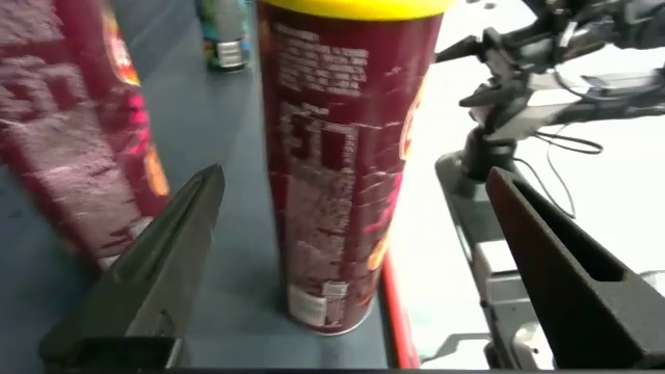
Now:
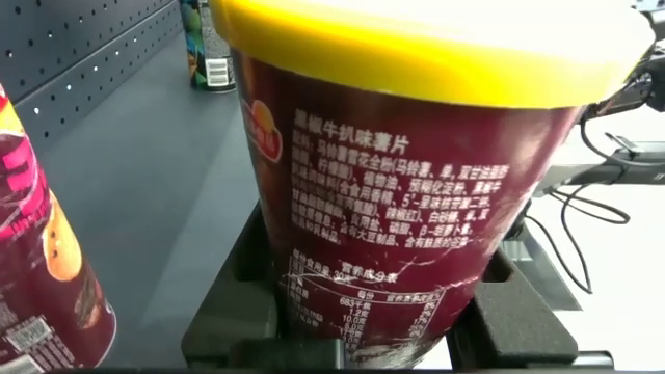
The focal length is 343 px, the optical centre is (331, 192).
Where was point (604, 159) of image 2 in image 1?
[579, 98]
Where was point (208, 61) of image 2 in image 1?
[221, 45]
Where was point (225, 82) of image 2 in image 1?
[237, 63]
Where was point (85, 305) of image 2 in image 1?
hidden
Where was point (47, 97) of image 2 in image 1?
hidden
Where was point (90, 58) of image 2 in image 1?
hidden
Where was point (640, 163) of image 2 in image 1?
[609, 98]
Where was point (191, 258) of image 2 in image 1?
[233, 196]
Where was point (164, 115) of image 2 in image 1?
[189, 95]
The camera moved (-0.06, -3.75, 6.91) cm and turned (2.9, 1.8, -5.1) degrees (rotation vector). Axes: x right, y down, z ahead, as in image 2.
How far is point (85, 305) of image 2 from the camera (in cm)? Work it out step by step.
In image 1: hidden, so can't triangulate
Depth ≈ 17.2 cm
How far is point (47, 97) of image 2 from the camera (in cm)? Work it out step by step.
In image 1: hidden, so can't triangulate
Depth ≈ 39.4 cm
